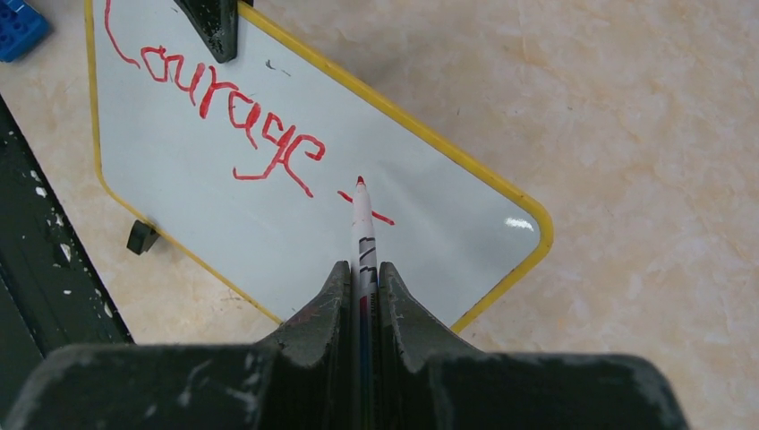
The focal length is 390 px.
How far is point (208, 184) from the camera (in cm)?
26.7
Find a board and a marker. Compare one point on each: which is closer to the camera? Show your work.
Board: at (238, 142), depth ≈ 23.7 cm
Marker: at (362, 232), depth ≈ 15.2 cm
Compare the depths: 15.2 < 23.7
Closer: marker
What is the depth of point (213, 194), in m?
0.270
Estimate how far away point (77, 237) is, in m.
0.347
